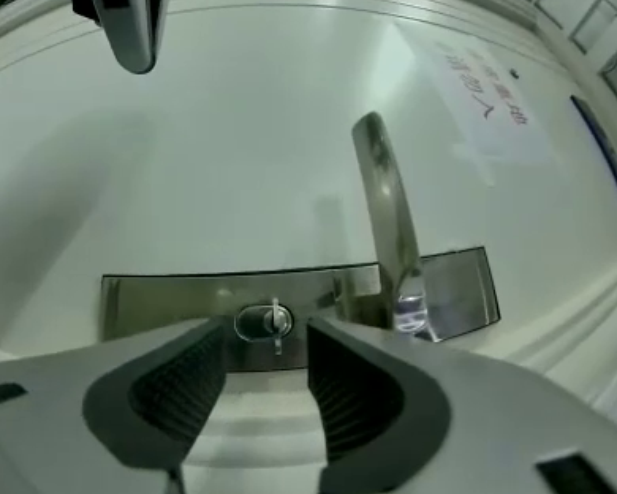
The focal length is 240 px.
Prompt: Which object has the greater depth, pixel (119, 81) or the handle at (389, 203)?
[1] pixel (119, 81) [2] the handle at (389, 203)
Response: [1]

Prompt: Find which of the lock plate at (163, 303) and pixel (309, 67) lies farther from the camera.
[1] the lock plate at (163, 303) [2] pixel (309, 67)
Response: [2]

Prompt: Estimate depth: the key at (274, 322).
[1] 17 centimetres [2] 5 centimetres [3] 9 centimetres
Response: [1]

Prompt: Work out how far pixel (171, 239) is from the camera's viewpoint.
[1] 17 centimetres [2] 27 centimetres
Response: [1]

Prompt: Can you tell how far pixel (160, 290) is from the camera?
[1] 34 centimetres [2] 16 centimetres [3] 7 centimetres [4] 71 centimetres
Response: [2]

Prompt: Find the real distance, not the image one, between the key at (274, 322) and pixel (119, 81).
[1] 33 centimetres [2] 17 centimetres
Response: [1]

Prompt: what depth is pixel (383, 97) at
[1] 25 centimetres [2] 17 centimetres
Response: [1]

